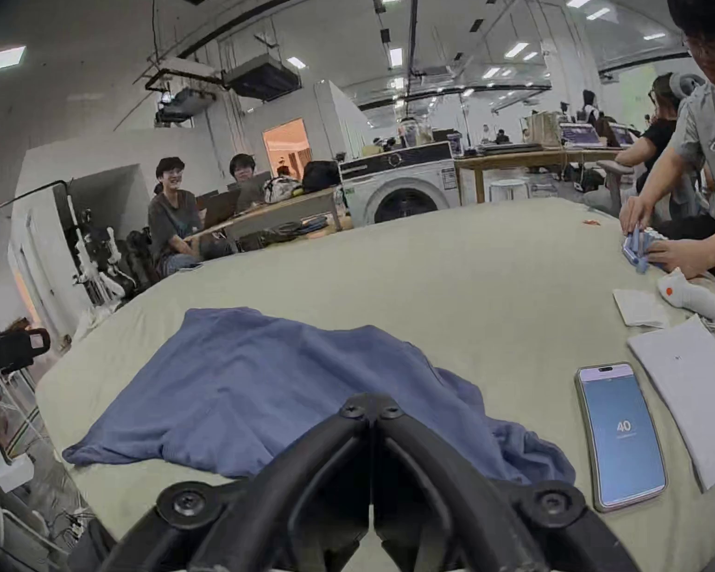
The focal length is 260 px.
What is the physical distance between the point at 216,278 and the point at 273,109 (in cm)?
628.5

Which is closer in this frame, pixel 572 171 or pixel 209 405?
pixel 209 405

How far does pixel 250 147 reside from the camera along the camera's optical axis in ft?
18.575

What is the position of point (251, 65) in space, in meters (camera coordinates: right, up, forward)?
(-2.081, 4.172, 3.584)

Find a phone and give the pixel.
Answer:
(621, 435)

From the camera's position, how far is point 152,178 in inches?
150.34

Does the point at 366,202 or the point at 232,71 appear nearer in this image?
the point at 366,202

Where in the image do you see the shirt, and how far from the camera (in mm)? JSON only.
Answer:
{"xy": [260, 386], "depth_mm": 316}

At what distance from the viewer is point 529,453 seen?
0.150 meters

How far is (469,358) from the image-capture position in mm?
282

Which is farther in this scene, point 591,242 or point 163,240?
point 163,240

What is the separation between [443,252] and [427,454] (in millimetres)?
572

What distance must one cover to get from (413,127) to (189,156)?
572.0 cm

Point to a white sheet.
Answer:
(699, 401)

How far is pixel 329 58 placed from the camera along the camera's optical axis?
567.5cm

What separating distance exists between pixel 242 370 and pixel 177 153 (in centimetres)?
625.9

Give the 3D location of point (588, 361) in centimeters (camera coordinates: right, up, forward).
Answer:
(25.3, -8.5, 20.7)

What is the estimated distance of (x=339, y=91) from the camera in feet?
18.274

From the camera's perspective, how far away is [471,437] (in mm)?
176

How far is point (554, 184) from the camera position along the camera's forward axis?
11.710 feet
